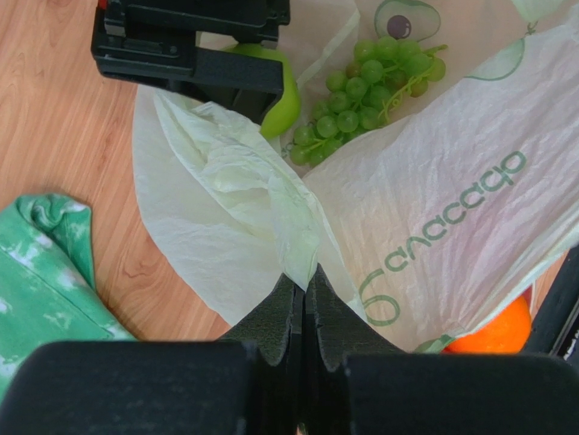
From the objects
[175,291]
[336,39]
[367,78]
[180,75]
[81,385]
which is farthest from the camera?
[175,291]

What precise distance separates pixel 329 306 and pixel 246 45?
0.189 m

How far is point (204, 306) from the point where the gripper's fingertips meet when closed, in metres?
0.263

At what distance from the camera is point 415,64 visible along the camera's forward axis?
0.311 meters

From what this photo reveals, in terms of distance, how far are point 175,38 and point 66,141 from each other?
0.812 feet

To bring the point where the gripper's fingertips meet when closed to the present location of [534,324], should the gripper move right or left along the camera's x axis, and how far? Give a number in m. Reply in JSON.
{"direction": "right", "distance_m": 0.231}

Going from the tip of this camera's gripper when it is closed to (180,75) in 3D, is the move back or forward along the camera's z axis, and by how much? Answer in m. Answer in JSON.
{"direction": "forward", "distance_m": 0.065}

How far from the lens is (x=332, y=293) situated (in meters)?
0.105

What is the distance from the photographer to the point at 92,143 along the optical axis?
1.298 ft

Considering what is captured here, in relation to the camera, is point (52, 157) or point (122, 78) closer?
point (122, 78)

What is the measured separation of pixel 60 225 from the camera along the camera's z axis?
0.393 m

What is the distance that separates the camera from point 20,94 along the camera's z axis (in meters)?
0.403

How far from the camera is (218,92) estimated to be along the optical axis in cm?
23.8

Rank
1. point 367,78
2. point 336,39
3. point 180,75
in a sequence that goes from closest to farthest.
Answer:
point 180,75 → point 367,78 → point 336,39

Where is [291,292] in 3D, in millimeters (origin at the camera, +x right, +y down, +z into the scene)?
(1, 21, 107)

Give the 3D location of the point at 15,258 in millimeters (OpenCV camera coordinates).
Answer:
(-254, 38, 371)

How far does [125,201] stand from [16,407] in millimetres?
390

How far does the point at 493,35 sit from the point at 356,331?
36.0cm

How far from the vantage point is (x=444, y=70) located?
332mm

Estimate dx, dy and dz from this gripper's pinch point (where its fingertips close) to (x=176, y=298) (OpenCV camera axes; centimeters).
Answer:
(-11.7, 6.0, 24.2)

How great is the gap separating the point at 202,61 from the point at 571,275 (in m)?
0.375

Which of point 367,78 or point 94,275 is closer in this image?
point 367,78

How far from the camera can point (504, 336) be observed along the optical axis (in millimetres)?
281

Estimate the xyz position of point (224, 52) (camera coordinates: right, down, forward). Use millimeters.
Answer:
(-36, -91, 218)

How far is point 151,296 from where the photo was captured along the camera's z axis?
1.292 ft

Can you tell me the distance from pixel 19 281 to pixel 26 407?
0.416m

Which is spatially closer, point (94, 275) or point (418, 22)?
point (418, 22)
